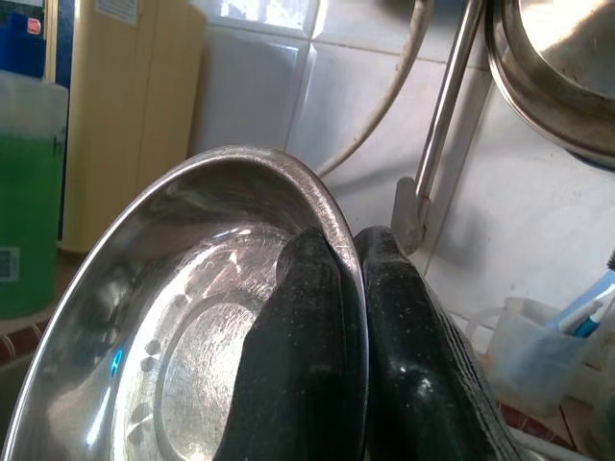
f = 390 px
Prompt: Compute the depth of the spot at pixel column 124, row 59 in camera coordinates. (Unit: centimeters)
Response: The spot at pixel column 124, row 59 lies at roughly 33.9cm from the camera.

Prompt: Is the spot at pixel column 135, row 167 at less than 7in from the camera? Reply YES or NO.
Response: NO

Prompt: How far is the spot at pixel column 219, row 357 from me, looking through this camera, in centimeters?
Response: The z-distance from the camera to the spot at pixel column 219, row 357 is 15.1cm.

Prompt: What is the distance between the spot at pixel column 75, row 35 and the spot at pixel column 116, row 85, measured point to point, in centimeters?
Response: The distance of the spot at pixel column 75, row 35 from the spot at pixel column 116, row 85 is about 4.7cm.

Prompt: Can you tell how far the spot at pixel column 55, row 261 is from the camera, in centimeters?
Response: The camera is separated from the spot at pixel column 55, row 261 by 29.9cm.

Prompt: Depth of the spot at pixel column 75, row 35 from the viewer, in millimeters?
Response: The spot at pixel column 75, row 35 sits 302mm from the camera.

